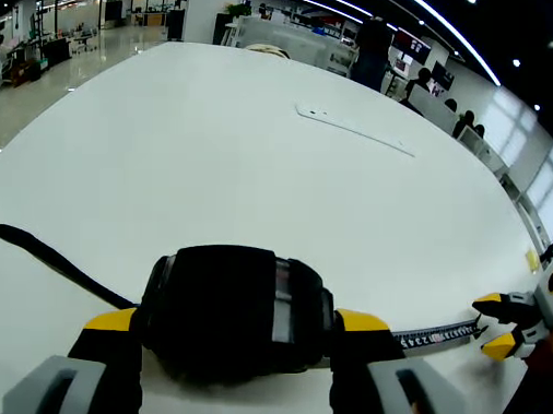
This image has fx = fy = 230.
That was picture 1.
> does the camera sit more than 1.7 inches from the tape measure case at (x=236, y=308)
Yes
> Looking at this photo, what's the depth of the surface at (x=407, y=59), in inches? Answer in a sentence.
The surface at (x=407, y=59) appears at a camera distance of 105.9 inches.
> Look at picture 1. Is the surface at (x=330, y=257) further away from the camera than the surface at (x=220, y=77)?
No
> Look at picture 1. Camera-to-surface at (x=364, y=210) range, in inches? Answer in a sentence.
From where the picture was taken, the surface at (x=364, y=210) is about 9.9 inches away.
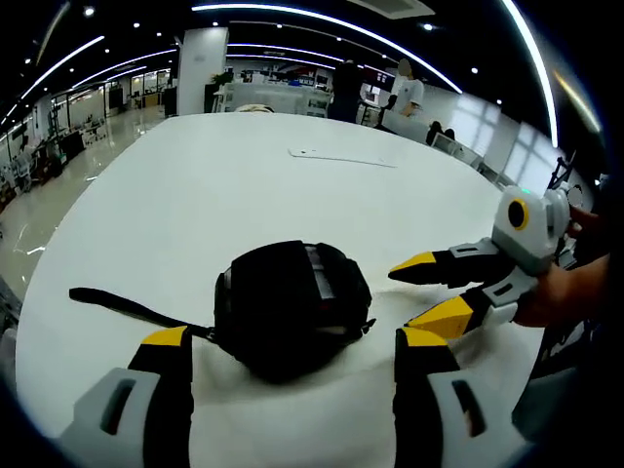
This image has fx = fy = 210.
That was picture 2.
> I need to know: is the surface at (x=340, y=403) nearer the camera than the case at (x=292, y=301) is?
No
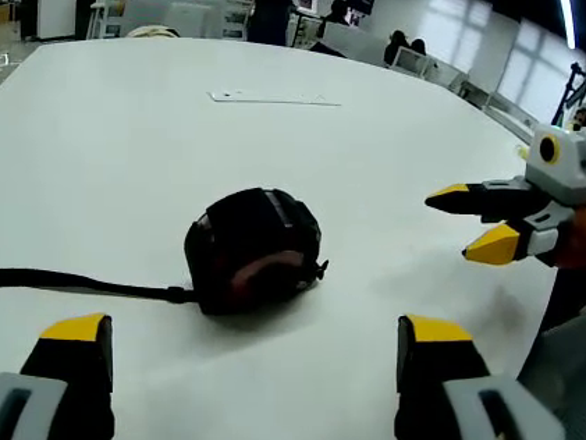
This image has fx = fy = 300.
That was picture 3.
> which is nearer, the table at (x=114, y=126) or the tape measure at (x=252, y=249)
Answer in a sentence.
Depth-wise, of the table at (x=114, y=126) and the tape measure at (x=252, y=249), the nearer is the tape measure.
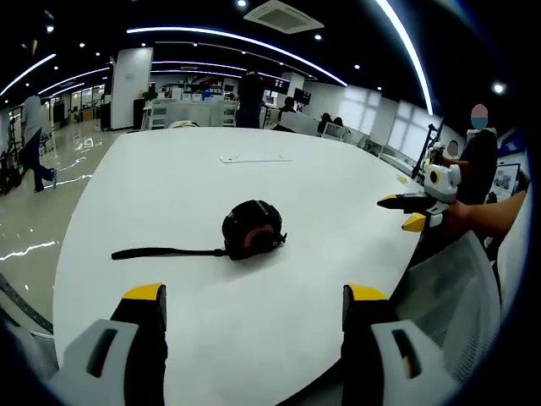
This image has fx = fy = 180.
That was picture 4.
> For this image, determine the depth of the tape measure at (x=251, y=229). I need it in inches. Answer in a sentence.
The tape measure at (x=251, y=229) sits 9.2 inches from the camera.
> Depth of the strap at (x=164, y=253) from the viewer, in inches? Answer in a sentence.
From the lens, the strap at (x=164, y=253) is about 9.4 inches away.
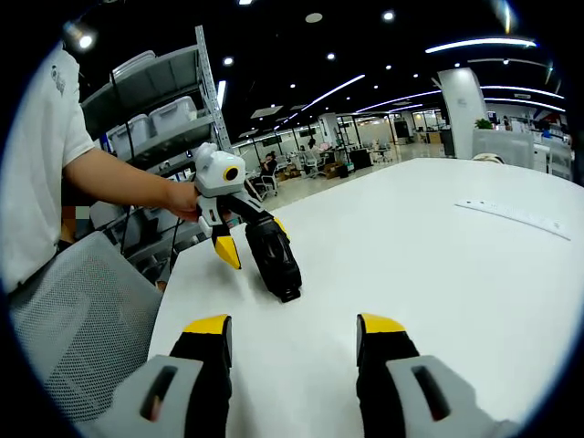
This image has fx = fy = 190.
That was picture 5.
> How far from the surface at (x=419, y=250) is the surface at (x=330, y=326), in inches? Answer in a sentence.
The estimated distance from the surface at (x=419, y=250) to the surface at (x=330, y=326) is 6.2 inches.
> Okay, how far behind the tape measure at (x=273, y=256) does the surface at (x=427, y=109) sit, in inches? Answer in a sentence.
The range offset of the surface at (x=427, y=109) beyond the tape measure at (x=273, y=256) is 159.8 inches.
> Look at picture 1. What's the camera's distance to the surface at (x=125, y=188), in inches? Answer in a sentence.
By my estimate, the surface at (x=125, y=188) is 6.8 inches from the camera.
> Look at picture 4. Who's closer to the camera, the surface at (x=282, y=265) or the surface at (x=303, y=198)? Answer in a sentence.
The surface at (x=282, y=265) and the surface at (x=303, y=198) differ in depth, and the closer of them is the surface at (x=282, y=265).
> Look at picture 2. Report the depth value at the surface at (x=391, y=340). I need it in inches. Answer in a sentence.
The surface at (x=391, y=340) has a depth from the camera of 5.9 inches.
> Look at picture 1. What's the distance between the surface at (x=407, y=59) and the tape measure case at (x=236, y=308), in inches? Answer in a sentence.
Going straight from the surface at (x=407, y=59) to the tape measure case at (x=236, y=308) covers 163.5 inches.
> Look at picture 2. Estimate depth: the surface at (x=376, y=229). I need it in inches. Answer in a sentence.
By my estimate, the surface at (x=376, y=229) is 10.4 inches from the camera.
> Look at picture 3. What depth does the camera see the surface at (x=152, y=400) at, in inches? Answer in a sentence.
Along the camera's viewing axis, the surface at (x=152, y=400) is 5.5 inches out.
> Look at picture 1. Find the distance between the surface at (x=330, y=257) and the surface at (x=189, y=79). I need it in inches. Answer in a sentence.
Between the surface at (x=330, y=257) and the surface at (x=189, y=79), the distance is 16.3 inches.
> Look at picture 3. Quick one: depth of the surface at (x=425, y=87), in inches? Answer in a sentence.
The depth of the surface at (x=425, y=87) is 54.0 inches.
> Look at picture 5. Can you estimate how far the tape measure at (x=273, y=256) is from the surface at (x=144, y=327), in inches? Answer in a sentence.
Measured in 3D, the distance from the surface at (x=144, y=327) to the tape measure at (x=273, y=256) is 10.3 inches.
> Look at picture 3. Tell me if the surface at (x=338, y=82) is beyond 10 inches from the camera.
Yes
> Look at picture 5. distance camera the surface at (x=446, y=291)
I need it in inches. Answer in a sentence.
The surface at (x=446, y=291) is at a depth of 5.7 inches.
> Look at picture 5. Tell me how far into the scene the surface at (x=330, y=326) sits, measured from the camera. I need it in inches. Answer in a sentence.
The surface at (x=330, y=326) has a depth from the camera of 6.5 inches.
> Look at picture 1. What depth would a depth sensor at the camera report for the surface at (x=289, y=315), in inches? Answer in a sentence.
The surface at (x=289, y=315) appears at a camera distance of 2.8 inches.
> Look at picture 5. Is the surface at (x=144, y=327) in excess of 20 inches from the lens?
No
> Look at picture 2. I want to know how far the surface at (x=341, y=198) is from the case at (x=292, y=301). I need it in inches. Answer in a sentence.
The surface at (x=341, y=198) and the case at (x=292, y=301) are 9.9 inches apart.
